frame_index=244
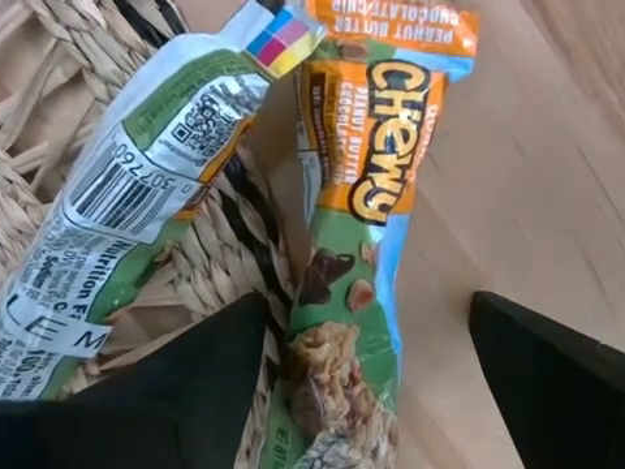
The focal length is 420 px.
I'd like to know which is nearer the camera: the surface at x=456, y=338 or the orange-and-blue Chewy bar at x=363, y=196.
the orange-and-blue Chewy bar at x=363, y=196
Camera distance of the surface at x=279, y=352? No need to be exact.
11 centimetres
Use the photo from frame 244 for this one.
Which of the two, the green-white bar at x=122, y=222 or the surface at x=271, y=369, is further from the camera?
the surface at x=271, y=369
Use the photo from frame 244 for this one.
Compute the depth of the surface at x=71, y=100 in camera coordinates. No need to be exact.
11 centimetres
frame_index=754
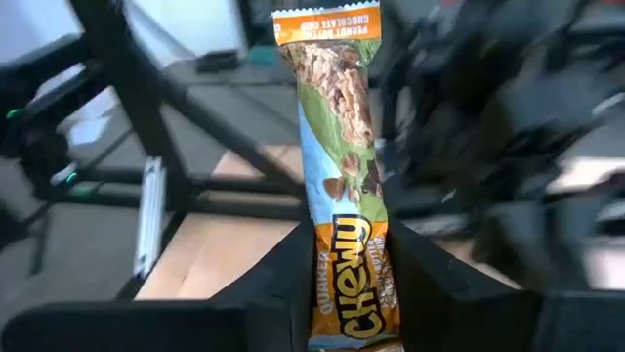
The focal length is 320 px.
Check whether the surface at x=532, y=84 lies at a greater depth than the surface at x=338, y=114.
yes
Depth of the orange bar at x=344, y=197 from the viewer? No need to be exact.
9 centimetres
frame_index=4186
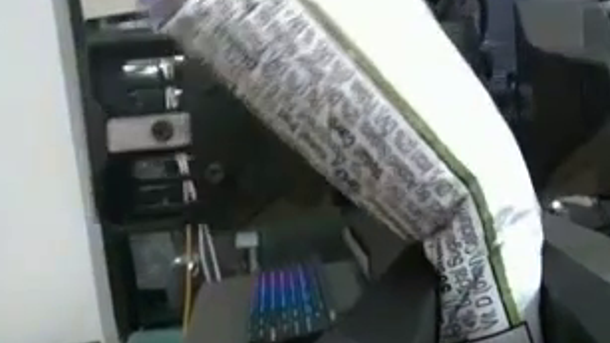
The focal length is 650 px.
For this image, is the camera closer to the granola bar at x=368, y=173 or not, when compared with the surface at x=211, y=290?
yes
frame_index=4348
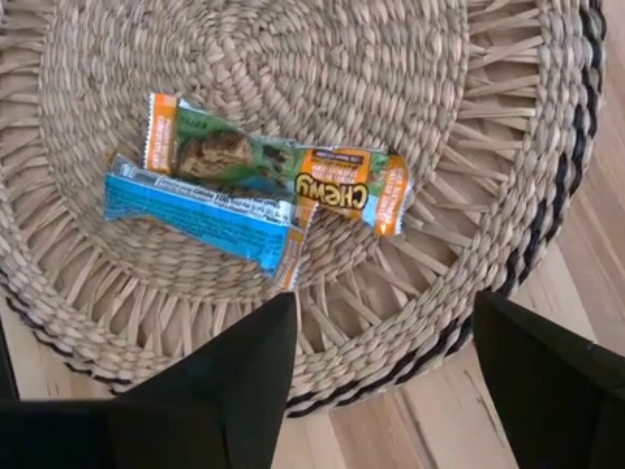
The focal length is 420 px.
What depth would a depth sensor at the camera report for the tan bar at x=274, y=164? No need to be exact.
20 centimetres
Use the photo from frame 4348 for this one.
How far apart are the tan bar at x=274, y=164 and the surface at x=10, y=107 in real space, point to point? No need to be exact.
20 centimetres
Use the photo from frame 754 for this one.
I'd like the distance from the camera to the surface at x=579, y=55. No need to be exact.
18 centimetres
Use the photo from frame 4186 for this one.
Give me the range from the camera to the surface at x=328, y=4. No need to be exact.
9 centimetres
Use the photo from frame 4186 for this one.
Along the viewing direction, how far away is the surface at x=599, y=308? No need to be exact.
7 centimetres
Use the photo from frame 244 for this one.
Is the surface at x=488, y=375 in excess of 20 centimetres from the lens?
no
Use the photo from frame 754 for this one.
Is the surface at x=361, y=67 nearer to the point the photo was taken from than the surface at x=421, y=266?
no
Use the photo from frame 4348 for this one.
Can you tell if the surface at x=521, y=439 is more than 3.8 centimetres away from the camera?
yes
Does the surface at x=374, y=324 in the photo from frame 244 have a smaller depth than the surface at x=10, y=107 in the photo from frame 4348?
yes
